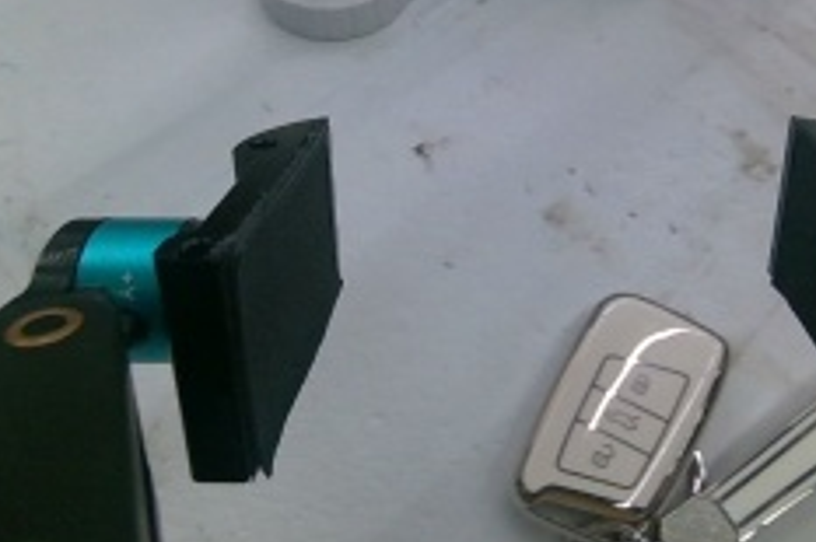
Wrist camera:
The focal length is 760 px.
In the real world, how long is the fob @ (632,396)? Tell me briefly. It comes to about 6.4 centimeters.
Compute the norm of the vector from the fob @ (632,396) to the chrome keychain @ (663,533). Tell me briefly. About 3.3 centimeters apart.
Depth estimate for the fob @ (632,396), please. Tell me briefly. Around 19.8 centimeters.
The fob @ (632,396): how wide? Tell me briefly. Around 3.6 centimeters, I'd say.
How far away does the chrome keychain @ (663,533) sit from the point where this was shot? Tell me briefly. 18.1 centimeters, roughly.
